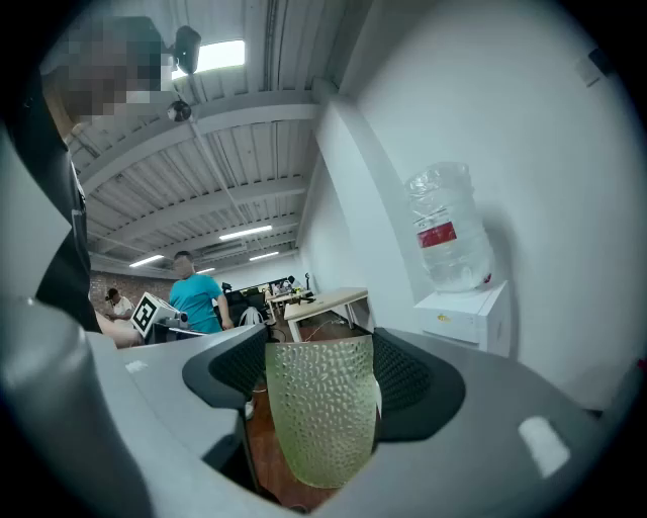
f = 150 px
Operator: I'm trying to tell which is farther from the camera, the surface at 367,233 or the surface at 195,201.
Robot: the surface at 195,201
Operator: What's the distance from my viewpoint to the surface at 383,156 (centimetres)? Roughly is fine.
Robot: 96 centimetres
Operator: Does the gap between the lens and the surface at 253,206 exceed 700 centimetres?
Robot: no
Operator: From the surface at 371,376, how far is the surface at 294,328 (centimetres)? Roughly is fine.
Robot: 162 centimetres
